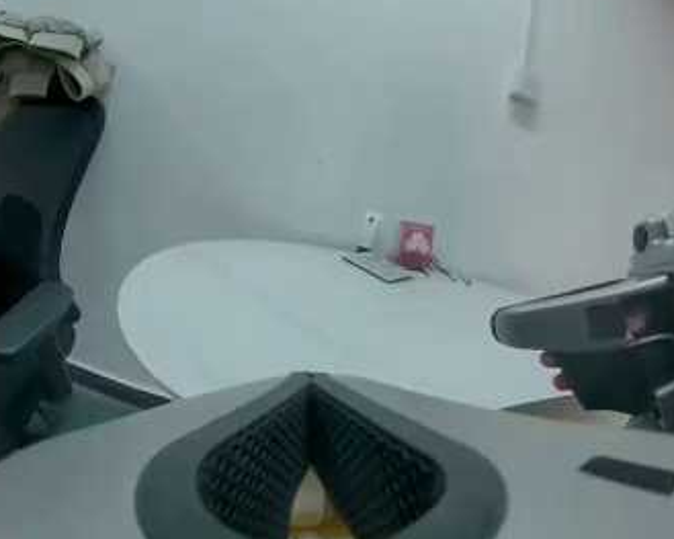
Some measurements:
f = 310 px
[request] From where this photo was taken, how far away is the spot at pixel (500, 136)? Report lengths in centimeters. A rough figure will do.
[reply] 77
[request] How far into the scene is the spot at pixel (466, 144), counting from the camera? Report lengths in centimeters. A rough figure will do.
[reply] 77
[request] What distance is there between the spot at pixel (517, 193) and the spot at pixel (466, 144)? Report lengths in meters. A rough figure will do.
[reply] 0.22
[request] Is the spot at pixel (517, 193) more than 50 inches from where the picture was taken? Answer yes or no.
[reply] No.
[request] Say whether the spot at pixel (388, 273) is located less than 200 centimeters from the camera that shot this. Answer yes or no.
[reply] Yes.
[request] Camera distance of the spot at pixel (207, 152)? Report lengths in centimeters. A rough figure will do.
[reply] 71
